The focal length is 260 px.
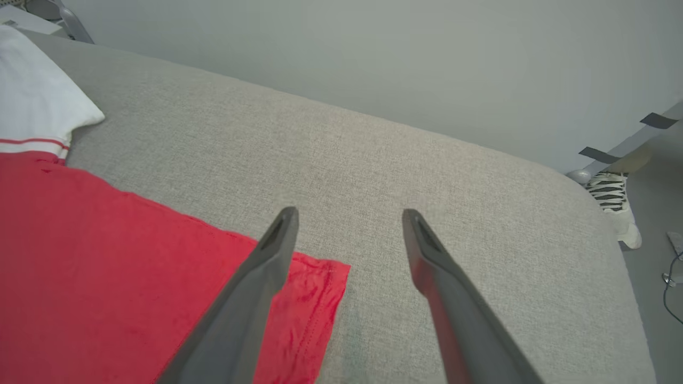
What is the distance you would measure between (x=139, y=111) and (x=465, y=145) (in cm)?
37.5

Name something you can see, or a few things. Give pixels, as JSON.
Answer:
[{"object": "striped shoe", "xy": [613, 197]}]

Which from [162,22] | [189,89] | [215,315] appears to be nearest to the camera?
[215,315]

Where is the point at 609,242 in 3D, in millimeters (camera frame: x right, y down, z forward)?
(305, 59, 285)

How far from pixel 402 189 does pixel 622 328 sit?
241mm

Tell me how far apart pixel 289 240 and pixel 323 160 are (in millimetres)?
189

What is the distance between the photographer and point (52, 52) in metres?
0.314

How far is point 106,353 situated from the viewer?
0.163 metres

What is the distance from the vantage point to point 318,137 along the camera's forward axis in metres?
0.294

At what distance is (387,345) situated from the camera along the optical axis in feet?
0.623

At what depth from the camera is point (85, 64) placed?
30.7cm

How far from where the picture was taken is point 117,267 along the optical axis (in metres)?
0.189

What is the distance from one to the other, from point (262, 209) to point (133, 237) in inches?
3.94

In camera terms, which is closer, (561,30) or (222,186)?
(222,186)

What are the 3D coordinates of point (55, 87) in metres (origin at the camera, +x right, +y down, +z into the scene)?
(-0.288, -0.105, 0.250)

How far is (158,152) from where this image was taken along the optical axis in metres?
0.248

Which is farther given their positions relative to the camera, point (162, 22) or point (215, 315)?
point (162, 22)

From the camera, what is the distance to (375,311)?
0.201 m
